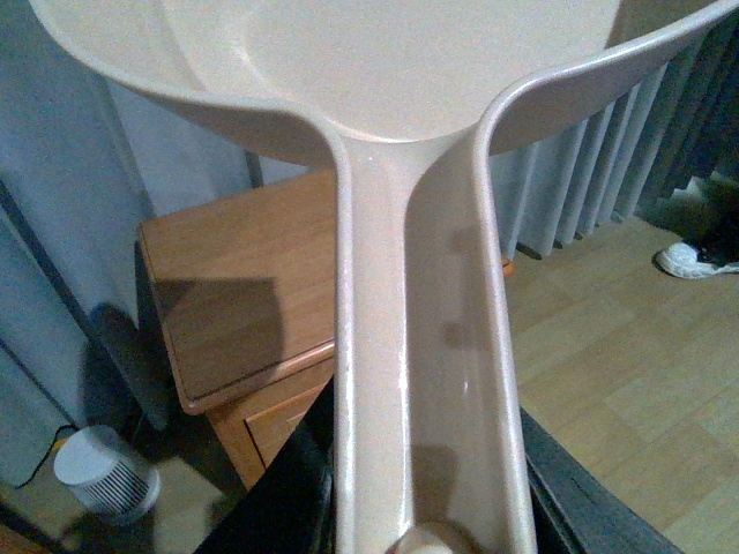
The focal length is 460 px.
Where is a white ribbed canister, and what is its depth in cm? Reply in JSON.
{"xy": [103, 474], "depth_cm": 78.4}
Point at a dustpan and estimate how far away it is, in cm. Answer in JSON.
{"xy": [423, 347], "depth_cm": 9.0}
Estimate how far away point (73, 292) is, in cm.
73.9
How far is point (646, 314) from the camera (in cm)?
123.8
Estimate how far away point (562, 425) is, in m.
1.015
